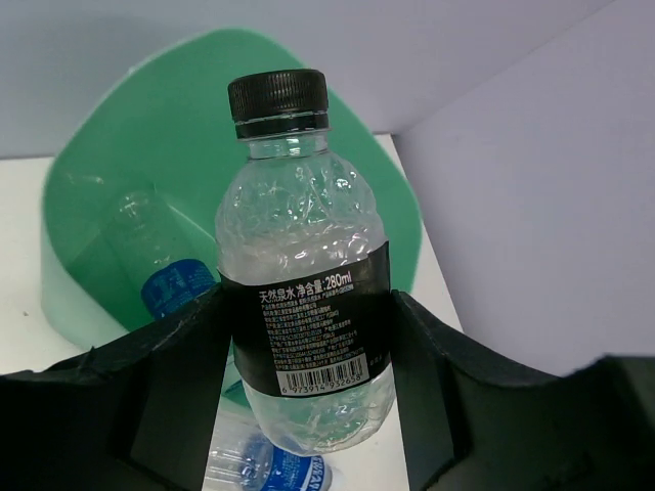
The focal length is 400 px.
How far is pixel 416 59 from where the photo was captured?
0.469 meters

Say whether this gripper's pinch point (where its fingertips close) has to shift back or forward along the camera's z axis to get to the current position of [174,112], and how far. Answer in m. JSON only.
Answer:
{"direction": "forward", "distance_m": 0.125}

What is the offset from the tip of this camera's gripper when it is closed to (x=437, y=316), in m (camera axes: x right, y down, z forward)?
(0.198, 0.101, 0.553)

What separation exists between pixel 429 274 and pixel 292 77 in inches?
25.23

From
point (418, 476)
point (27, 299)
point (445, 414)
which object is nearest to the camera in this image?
point (445, 414)

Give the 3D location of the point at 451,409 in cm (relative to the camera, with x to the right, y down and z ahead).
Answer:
(2.1, 2.7, 6.7)

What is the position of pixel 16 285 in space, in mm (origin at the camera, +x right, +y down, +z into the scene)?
(-275, 32, 351)

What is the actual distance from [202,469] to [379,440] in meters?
0.504

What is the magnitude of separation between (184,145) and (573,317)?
61.9 centimetres

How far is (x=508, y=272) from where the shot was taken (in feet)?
2.244

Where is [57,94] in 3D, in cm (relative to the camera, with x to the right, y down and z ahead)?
(-21.1, -12.1, 31.1)

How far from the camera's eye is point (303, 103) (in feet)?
0.385

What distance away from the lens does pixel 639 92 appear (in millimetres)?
502

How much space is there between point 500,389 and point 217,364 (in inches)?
3.52

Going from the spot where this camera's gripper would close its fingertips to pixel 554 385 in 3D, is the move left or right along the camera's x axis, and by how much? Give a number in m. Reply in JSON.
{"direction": "right", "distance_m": 0.030}

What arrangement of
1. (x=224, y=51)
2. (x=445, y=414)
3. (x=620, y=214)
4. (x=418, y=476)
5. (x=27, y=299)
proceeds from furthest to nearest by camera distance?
(x=620, y=214), (x=27, y=299), (x=224, y=51), (x=418, y=476), (x=445, y=414)

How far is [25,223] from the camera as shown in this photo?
0.367 metres

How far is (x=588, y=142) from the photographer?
1.813 ft

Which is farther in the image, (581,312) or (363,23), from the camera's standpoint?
(581,312)

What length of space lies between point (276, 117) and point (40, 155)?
383 millimetres

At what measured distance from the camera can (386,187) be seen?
0.999ft

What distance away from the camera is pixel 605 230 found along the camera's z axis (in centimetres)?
56.7

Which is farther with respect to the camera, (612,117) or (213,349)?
(612,117)

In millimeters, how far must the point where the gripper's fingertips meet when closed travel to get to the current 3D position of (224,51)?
173

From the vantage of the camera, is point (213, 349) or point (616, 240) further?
point (616, 240)

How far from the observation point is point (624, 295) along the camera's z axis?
0.572 metres

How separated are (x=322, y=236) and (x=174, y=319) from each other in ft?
0.152
